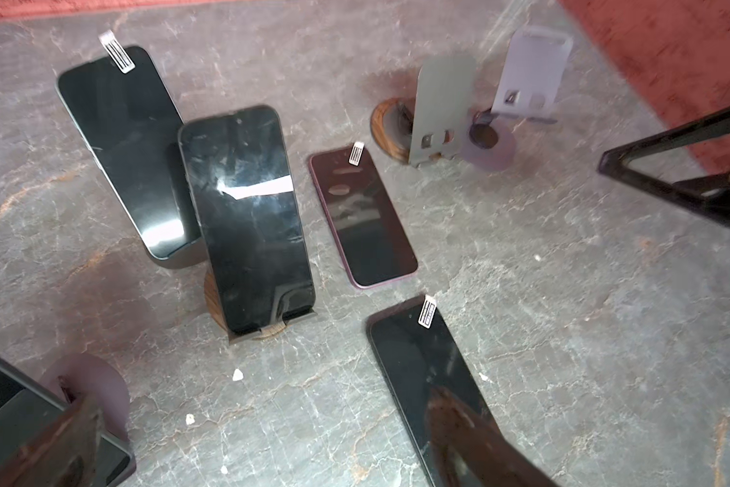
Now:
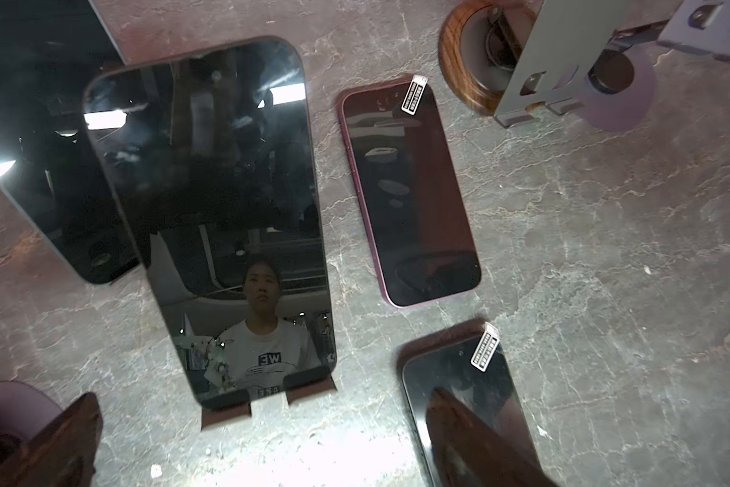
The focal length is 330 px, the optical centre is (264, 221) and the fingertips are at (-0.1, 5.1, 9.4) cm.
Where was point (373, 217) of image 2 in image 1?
[338, 229]
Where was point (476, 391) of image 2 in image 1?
[424, 342]
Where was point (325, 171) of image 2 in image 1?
[303, 203]
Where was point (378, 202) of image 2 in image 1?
[340, 218]
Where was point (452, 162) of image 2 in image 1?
[387, 193]
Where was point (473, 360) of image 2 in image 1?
[420, 321]
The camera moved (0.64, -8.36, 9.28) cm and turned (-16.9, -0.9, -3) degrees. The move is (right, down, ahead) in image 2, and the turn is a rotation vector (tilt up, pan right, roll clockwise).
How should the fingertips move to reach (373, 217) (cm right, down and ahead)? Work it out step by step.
In image 1: (338, 229)
Lens distortion: small
Corrected for the turn = (338, 229) rotated by (16.9, 0.9, 3) degrees = (348, 134)
Parallax in y = 134 - 217 = -83 px
Pixels from centre = 134 - 221 = -87 px
Depth = (focal length × move down - pixels from centre × move ahead) / parallax = (330 × (-8.36) - (-87) × 9.28) / (-83) = (-2758.8 - (-807.36)) / (-83) = -1951.44 / (-83) = 23.5 cm
Right of the camera = (x - centre x) × depth / focal length = (373 - 264) × 23.5 / 330 = 7.8 cm
Down from the camera = (y - centre y) × depth / focal length = (217 - 221) × 23.5 / 330 = -0.3 cm
Offset = (right, down, depth) - fingertips = (7.8, -0.3, 23.5) - (-0.1, 5.1, 9.4) = (7.9, -5.4, 14.1) cm
Between the fingers? no
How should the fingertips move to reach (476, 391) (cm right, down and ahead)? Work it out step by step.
In image 1: (424, 342)
Lens distortion: small
Corrected for the turn = (424, 342) rotated by (16.9, 0.9, 3) degrees = (416, 248)
Parallax in y = 248 - 391 = -143 px
Pixels from centre = 248 - 221 = 27 px
Depth = (focal length × move down - pixels from centre × move ahead) / parallax = (330 × (-8.36) - 27 × 9.28) / (-143) = (-2758.8 - 250.56) / (-143) = -3009.36 / (-143) = 21.0 cm
Right of the camera ≈ 13.6 cm
Down from the camera ≈ 10.2 cm
Offset = (right, down, depth) - fingertips = (13.6, 10.2, 21.0) - (-0.1, 5.1, 9.4) = (13.7, 5.1, 11.6) cm
Between the fingers? no
